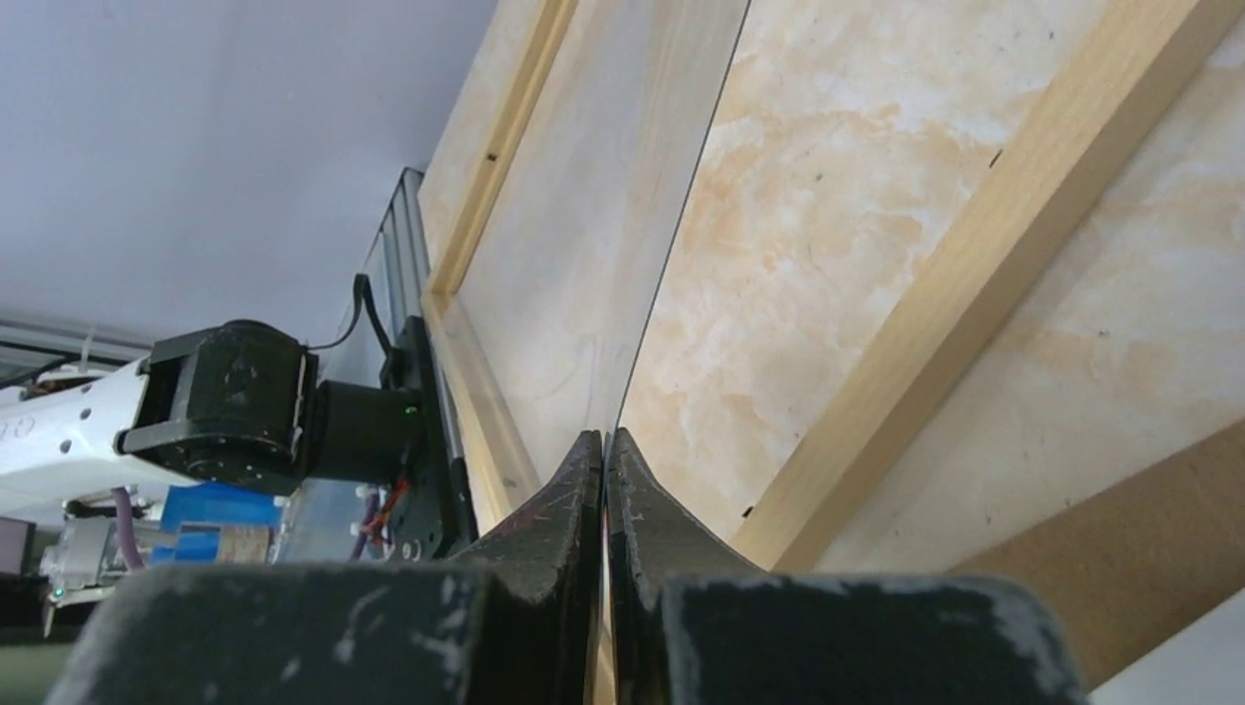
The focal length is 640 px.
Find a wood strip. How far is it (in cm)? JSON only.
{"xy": [1113, 91], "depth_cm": 12.0}
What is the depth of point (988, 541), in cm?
13.2
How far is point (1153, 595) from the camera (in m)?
0.108
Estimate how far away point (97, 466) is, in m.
0.347
